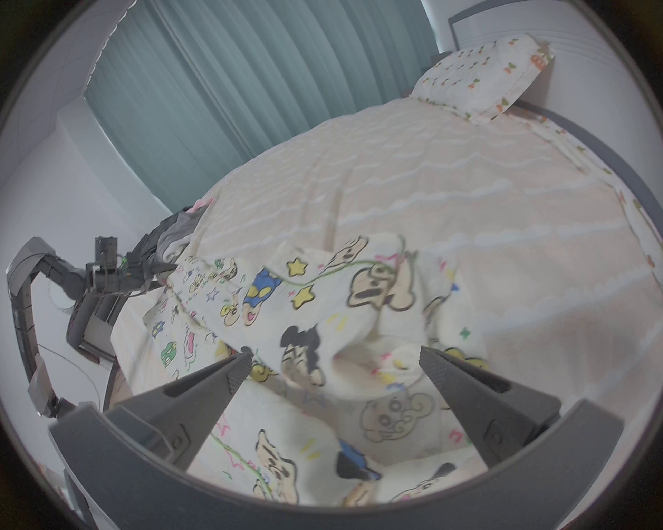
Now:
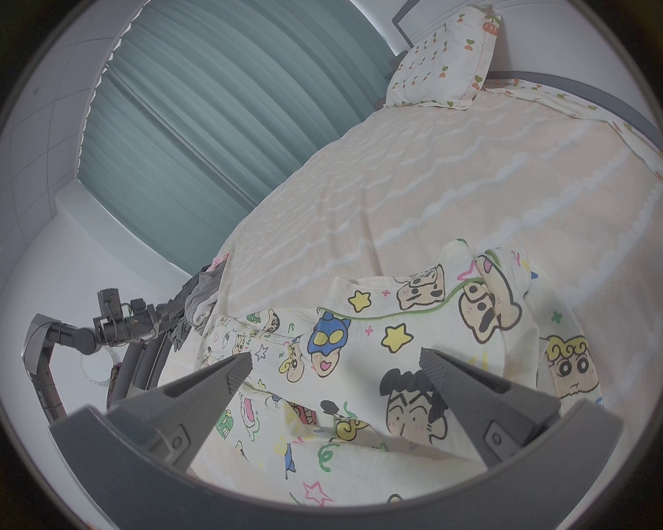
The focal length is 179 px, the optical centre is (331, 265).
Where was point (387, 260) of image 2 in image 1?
[340, 239]
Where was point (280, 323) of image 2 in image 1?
[237, 273]
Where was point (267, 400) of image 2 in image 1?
[207, 336]
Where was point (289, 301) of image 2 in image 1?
[250, 255]
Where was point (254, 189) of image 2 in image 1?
[256, 140]
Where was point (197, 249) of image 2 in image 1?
[184, 187]
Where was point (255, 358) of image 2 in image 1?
[206, 298]
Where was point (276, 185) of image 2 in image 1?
[278, 141]
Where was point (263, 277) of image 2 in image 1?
[236, 228]
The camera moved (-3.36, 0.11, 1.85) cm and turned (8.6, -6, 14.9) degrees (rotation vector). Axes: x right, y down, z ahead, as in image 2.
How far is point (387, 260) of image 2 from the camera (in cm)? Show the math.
In image 1: (340, 239)
Lens distortion: small
Corrected for the turn = (340, 239) rotated by (-8.6, 6, -14.9) degrees = (355, 262)
Disparity in x = 355 - 387 = -32 px
Pixels from centre = 355 - 331 = 24 px
Depth = (focal length * move right - pixels from centre * move ahead) / disparity = (179 * (-3.36) - 24 * 1.85) / (-32) = (-601.44 - 44.4) / (-32) = -645.84 / (-32) = 20.2 cm
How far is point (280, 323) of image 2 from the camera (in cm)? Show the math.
In image 1: (237, 273)
Lens distortion: too large to triangulate
Estimated depth ≈ 24.5 cm
